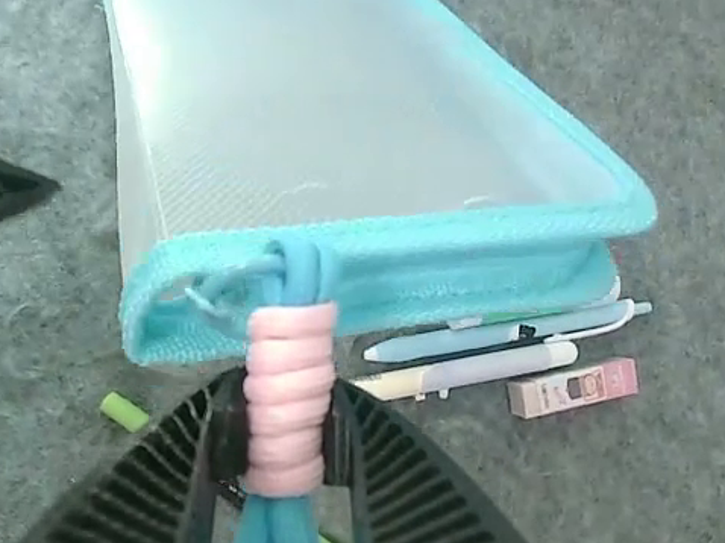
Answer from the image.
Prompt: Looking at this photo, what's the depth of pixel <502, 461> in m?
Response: Roughly 0.321 meters

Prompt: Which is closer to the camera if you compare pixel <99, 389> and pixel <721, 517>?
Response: Pixel <99, 389>

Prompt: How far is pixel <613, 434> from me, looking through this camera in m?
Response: Roughly 0.335 meters

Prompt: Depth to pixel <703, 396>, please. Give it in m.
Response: Roughly 0.349 meters

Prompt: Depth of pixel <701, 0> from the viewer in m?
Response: Roughly 0.372 meters

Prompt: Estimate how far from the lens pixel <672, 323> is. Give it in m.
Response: Roughly 0.348 meters

